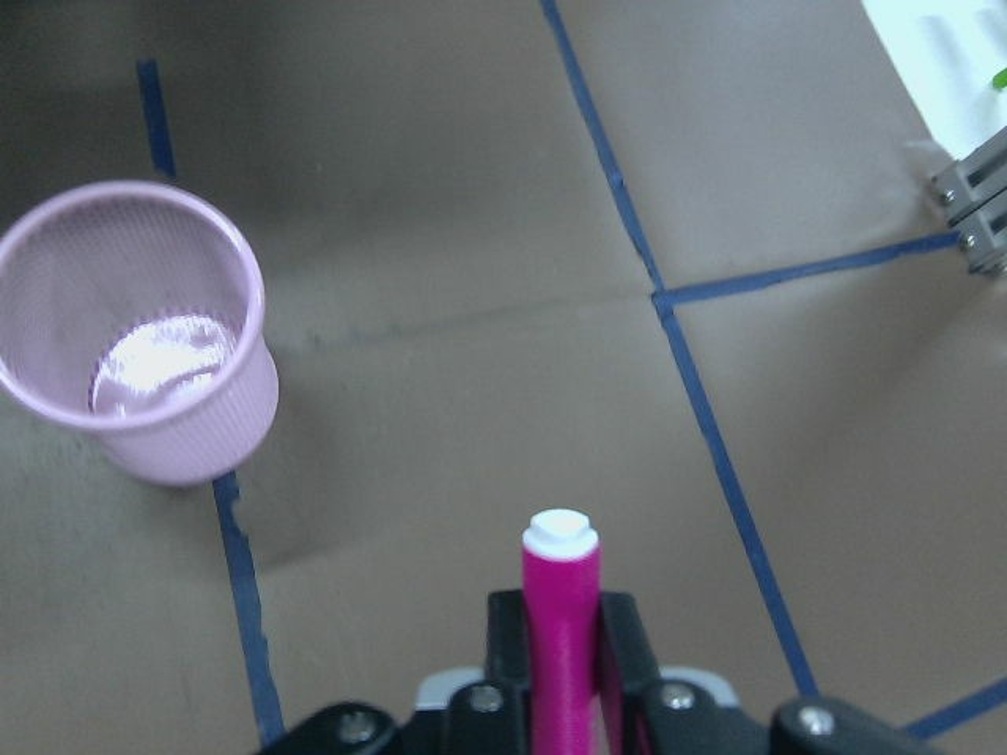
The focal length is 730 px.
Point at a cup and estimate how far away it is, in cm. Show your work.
Location: (134, 294)
Opposite edges: (139, 181), (139, 477)
Size in pixels = 477 - 181 = 296 px
Physical size ~ 11.7 cm
Distance from the camera = focal length * physical size / size in pixels = 730 * 11.7 / 296 = 28.9 cm
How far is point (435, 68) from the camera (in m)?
0.42
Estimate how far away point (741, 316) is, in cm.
40.9
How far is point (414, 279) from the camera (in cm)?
37.7
